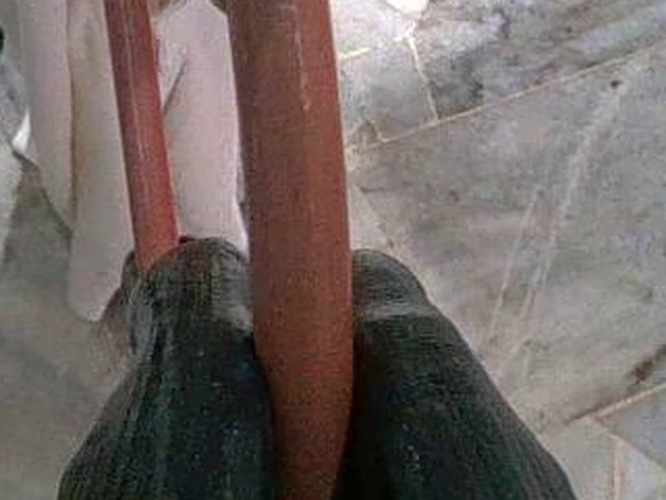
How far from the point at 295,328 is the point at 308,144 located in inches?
0.57

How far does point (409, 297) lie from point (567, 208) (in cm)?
76.9

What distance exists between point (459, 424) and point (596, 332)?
2.560ft

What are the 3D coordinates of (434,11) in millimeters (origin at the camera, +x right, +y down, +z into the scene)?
(92, -223, 814)

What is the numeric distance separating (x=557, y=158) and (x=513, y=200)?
60 mm

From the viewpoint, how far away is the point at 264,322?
6.6 centimetres

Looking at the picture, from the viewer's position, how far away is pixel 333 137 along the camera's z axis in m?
0.068

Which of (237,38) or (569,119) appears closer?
(237,38)

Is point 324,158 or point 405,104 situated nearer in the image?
point 324,158

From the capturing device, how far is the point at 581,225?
2.689ft

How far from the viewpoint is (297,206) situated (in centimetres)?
6.6

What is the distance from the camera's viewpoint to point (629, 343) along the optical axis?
32.05 inches

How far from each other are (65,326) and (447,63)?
424mm

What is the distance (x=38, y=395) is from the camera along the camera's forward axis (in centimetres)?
68.9

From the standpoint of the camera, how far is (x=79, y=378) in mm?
698

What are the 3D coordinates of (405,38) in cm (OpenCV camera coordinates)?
(6.5, -19.6, 80.3)

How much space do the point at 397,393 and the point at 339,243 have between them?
0.041 feet

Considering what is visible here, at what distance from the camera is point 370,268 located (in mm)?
84

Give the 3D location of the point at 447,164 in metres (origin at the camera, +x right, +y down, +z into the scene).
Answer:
(0.101, -0.077, 0.795)

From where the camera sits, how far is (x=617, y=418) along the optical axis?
2.631ft

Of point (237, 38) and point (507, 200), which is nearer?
point (237, 38)
